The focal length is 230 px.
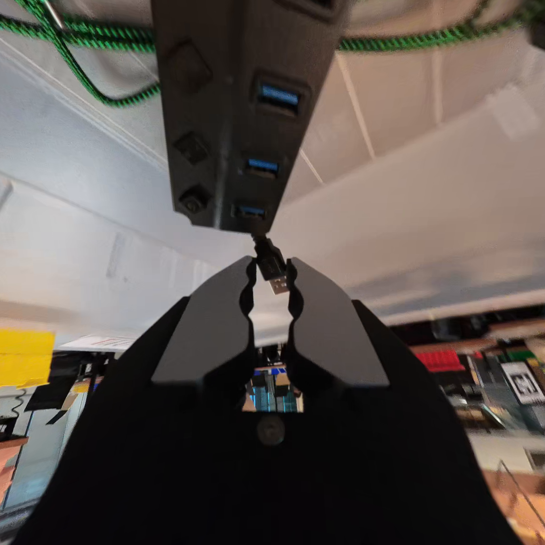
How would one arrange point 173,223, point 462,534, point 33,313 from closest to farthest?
point 462,534 < point 173,223 < point 33,313

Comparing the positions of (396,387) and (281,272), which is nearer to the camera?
(396,387)

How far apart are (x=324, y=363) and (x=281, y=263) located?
0.072 metres

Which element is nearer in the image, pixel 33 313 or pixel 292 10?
pixel 292 10

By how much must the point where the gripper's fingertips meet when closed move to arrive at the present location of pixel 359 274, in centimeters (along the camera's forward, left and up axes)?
(17.9, -12.4, -0.9)

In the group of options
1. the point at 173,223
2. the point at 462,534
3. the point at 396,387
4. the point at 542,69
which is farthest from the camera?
the point at 173,223

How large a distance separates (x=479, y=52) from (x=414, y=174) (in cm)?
6.9

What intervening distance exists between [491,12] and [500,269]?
384mm

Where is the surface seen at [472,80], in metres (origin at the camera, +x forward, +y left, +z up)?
(0.109, -0.095, 0.092)

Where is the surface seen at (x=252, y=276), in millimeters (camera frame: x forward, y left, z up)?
(119, 10, -2)

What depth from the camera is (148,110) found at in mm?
113

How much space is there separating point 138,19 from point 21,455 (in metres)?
6.677

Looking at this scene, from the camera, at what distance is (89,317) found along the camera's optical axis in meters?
0.421

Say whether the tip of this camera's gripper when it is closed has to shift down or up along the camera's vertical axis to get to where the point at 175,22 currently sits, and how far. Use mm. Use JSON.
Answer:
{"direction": "up", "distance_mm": 51}

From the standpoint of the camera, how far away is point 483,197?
0.629 ft

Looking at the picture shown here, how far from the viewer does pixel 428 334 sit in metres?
1.474

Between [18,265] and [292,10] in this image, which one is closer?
[292,10]

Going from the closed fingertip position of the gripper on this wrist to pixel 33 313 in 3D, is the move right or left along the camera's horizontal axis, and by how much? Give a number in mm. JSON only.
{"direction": "left", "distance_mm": 394}

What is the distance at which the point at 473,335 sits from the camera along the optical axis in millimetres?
1341

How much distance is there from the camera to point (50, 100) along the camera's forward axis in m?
0.106

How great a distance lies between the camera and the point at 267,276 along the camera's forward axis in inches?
5.30

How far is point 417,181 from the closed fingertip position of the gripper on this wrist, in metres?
0.126

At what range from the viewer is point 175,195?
9.6 cm

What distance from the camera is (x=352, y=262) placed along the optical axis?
288 millimetres

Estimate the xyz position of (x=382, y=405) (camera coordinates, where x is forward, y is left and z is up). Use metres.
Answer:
(0.060, -0.029, -0.035)

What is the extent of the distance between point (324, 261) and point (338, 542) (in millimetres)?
256

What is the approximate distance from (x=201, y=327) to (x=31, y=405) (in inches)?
152.40
